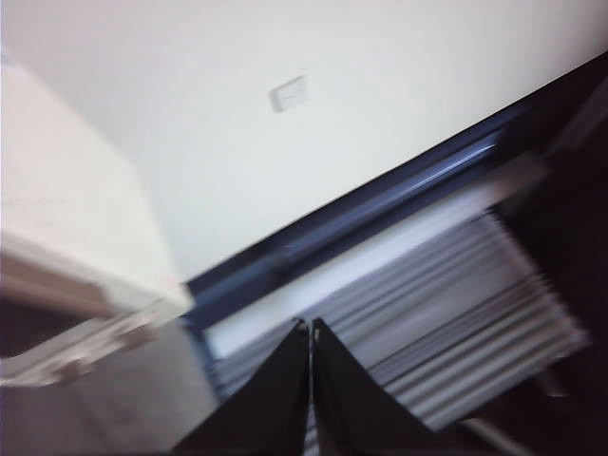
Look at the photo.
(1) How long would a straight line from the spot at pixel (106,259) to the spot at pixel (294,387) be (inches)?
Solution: about 11.3 in
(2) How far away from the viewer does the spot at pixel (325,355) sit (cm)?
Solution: about 9.6 cm
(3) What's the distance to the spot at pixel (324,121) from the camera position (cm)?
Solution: about 112.2 cm
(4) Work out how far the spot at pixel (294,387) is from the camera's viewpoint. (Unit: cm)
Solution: about 8.4 cm
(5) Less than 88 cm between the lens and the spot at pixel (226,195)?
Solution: no
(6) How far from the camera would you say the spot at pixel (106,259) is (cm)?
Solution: about 32.9 cm
